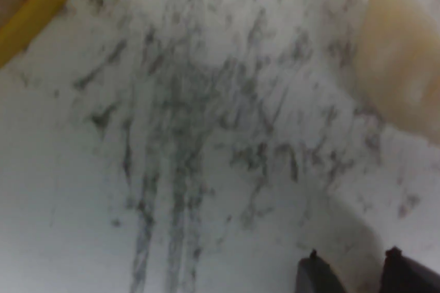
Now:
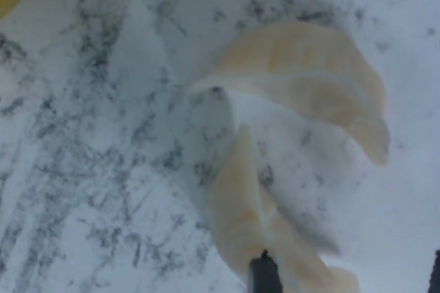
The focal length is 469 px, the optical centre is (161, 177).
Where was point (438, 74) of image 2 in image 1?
out of view
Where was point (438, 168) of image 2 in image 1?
out of view
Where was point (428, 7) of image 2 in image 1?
out of view
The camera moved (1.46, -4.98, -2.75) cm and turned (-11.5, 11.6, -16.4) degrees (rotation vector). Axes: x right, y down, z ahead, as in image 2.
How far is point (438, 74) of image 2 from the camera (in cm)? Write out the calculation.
Match in image 1: out of view, so can't triangulate
Estimated depth ≈ 12.6 cm
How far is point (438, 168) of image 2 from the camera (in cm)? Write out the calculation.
Match in image 1: out of view, so can't triangulate
Estimated depth ≈ 13.1 cm
